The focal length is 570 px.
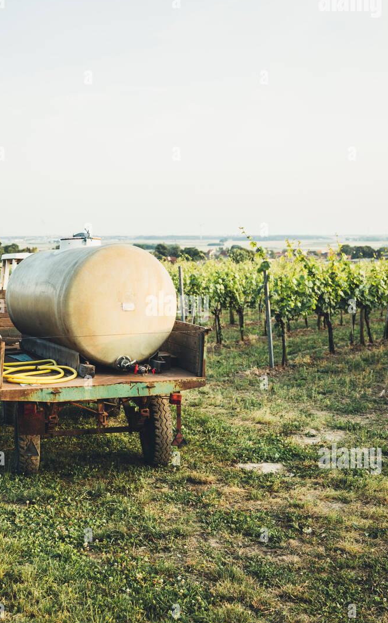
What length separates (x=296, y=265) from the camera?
50.9 feet

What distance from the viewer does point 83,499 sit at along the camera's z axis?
19.0 feet

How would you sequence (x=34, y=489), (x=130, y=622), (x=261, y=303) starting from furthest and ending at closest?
(x=261, y=303)
(x=34, y=489)
(x=130, y=622)

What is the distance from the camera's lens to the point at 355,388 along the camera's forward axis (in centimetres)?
1084

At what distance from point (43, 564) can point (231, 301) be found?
13.4 m

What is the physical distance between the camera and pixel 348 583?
4.31 m

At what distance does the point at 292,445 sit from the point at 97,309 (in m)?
3.27

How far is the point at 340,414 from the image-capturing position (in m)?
9.31

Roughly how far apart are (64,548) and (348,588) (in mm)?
2300

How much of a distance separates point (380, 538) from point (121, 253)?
401cm

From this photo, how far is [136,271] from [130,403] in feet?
5.28

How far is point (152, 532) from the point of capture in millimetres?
5087

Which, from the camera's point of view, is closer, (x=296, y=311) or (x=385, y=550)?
(x=385, y=550)

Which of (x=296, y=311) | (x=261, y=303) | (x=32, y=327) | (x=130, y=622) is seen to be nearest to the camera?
(x=130, y=622)

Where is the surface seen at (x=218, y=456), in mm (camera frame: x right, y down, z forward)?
(309, 1849, 7195)

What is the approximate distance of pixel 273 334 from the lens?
18883 millimetres

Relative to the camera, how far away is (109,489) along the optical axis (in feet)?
19.9

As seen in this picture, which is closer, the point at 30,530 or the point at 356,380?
the point at 30,530

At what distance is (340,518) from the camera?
5.45 m

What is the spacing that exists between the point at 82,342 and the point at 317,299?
9.23m

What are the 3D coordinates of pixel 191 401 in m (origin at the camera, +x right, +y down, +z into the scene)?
(-0.04, 1.60, 10.14)

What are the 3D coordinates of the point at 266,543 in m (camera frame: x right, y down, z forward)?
(0.64, 2.06, 5.00)

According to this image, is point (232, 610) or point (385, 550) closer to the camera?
point (232, 610)
